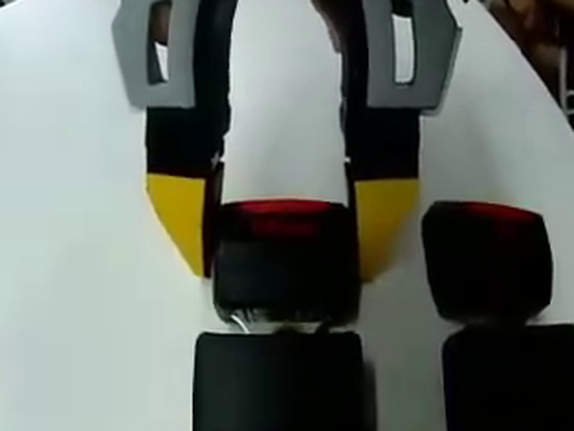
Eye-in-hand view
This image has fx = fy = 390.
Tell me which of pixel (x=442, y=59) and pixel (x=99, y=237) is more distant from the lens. That would be pixel (x=99, y=237).
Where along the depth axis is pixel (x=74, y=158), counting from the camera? 20.6 cm.
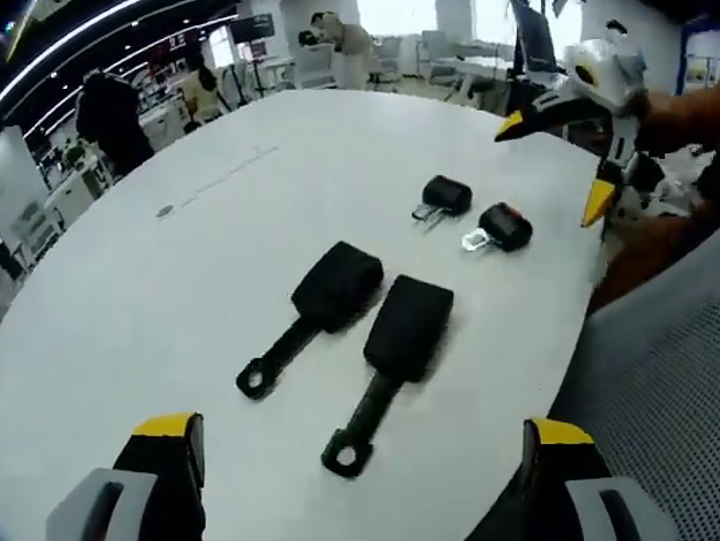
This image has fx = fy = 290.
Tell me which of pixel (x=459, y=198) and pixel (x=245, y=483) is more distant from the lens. That would be pixel (x=459, y=198).
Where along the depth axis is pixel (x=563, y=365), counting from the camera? 20.8 cm.
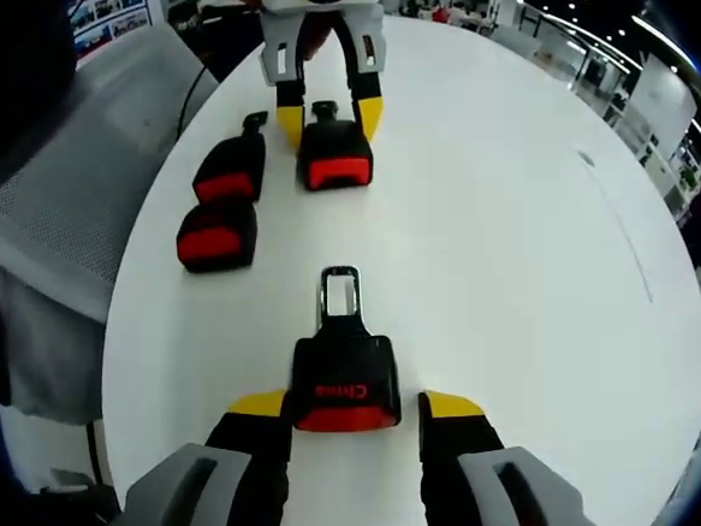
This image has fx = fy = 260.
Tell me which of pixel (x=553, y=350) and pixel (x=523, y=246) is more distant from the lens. That would be pixel (x=523, y=246).
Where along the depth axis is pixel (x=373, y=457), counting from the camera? 11.4 cm.
